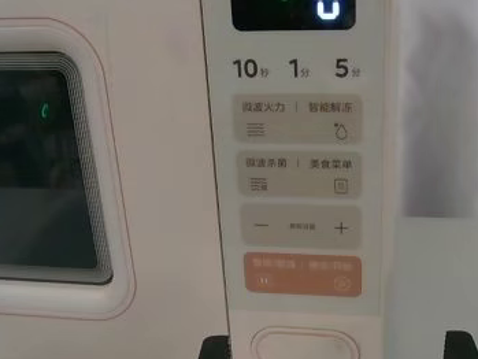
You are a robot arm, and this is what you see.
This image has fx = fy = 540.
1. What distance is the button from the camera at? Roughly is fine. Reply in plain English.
The depth is 28 cm.
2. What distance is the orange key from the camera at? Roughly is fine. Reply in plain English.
The depth is 27 cm.
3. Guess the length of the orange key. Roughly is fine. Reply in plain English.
close to 6 cm
